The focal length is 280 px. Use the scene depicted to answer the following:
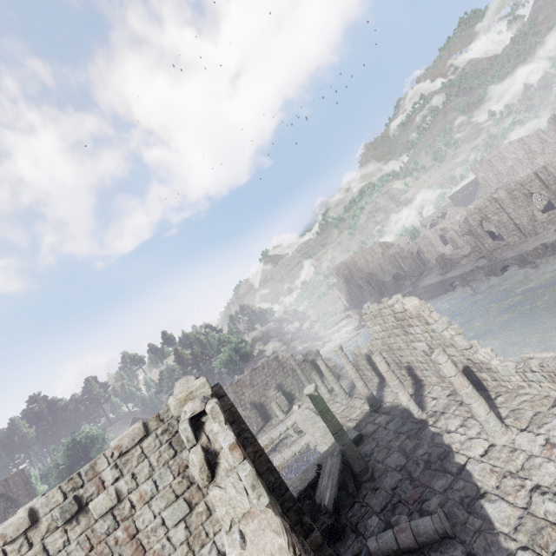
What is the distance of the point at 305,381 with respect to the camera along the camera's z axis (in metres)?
25.1

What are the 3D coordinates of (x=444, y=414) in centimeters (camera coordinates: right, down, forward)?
(698, 574, 1167)

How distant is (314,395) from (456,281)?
3880 centimetres

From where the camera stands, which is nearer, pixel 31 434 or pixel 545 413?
pixel 545 413

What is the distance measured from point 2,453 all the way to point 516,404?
89799mm

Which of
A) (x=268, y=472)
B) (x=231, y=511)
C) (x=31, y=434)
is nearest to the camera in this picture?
(x=231, y=511)

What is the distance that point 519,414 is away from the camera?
9.43 meters

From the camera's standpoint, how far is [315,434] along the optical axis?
16609 mm

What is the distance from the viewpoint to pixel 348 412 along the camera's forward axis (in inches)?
683

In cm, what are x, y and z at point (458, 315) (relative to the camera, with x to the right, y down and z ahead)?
(1998, 419, 3081)

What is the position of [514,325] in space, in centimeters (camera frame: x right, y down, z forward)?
(1879, 376, 2206)

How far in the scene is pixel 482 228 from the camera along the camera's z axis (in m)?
38.5

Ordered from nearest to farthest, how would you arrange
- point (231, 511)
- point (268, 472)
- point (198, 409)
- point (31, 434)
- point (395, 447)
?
point (231, 511), point (198, 409), point (268, 472), point (395, 447), point (31, 434)

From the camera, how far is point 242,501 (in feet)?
12.1

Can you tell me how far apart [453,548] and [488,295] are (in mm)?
30377

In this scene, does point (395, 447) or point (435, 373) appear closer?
point (395, 447)

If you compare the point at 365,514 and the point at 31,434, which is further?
the point at 31,434

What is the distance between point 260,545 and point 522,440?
9.62 metres

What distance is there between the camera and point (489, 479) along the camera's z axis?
8.09 m

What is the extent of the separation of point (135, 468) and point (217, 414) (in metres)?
4.13

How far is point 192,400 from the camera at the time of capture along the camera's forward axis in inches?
198

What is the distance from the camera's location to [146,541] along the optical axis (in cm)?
652

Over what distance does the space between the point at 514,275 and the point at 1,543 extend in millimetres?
40552
